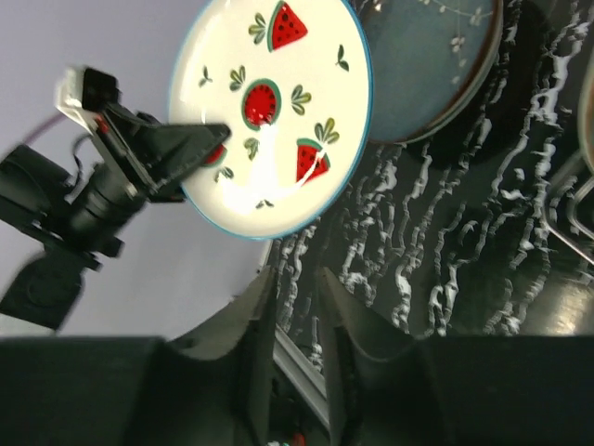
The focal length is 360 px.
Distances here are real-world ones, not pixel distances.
1. The spot at (245, 160) is how far from the spot at (225, 261)?
487 millimetres
2. How far off is the spot at (276, 65) from whoever took this picture?
281 millimetres
3. please estimate depth for the spot at (136, 191)
316 millimetres
4. What distance is there between the spot at (276, 65) and the spot at (130, 317)?
600 millimetres
5. Tell me which of the spot at (245, 160) and the spot at (225, 261) is more distant from the lens.
the spot at (225, 261)
